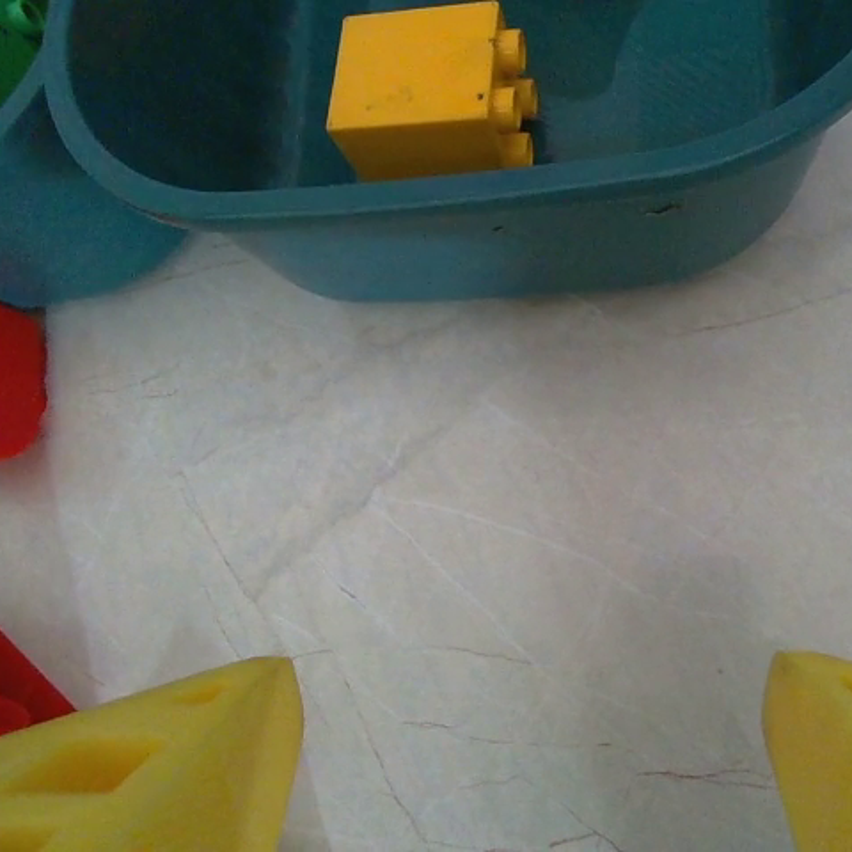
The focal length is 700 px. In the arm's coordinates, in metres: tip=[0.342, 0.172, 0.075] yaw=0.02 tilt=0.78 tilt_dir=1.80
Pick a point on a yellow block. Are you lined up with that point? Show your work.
Yellow block: pixel (425, 89)
Where the gripper would land if lowered vertically: (587, 672)
Error right in the picture ≈ -0.027 m
Error up in the picture ≈ 0.125 m
Picture right, in the arm's axes = (cos(yaw), sin(yaw)) = (cos(0.02), sin(0.02)) = (1.000, 0.020)
Picture up, in the arm's axes = (-sin(yaw), cos(yaw)) = (-0.020, 1.000)
Move = error right · picture right + error up · picture up = -0.027 · (1.000, 0.020) + 0.125 · (-0.020, 1.000) = (-0.029, 0.124) m
New position = tip + move = (0.342, 0.172) + (-0.029, 0.124) = (0.313, 0.296) m
Length of the move = √((-0.029)² + 0.124²) = 0.127 m
Lined up (within 0.02 m)? 0.127 ≥ 0.02, so no
